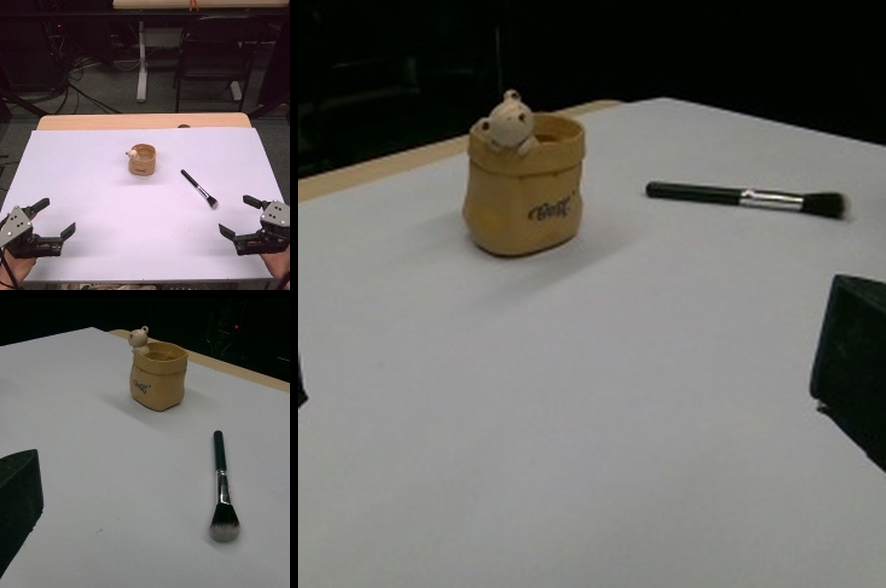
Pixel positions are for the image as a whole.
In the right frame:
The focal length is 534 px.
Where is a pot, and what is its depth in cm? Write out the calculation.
Position in the image: (524, 184)
Opposite edges: (520, 257), (526, 107)
Size in pixels = sqrt((526 - 520)**2 + (257 - 107)**2) = 150 px
Actual size ~ 9.8 cm
Depth = focal length * actual size / size in pixels = 534 * 9.8 / 150 = 34.9 cm
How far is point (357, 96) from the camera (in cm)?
172.6
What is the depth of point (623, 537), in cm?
19.8
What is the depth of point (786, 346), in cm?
28.8
